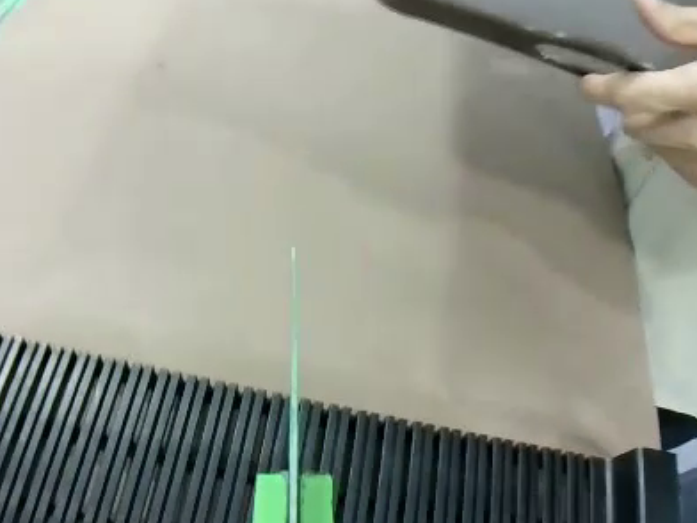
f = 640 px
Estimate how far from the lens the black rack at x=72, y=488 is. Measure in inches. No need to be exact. 11
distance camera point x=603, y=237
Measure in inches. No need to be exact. 20
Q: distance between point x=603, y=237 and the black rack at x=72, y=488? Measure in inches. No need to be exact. 17
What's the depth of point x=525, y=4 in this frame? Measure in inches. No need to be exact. 14
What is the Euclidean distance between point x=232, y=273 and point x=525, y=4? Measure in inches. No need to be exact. 10
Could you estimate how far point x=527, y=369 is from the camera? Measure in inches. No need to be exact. 16
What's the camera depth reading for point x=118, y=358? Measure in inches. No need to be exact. 14
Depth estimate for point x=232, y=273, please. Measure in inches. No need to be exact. 16
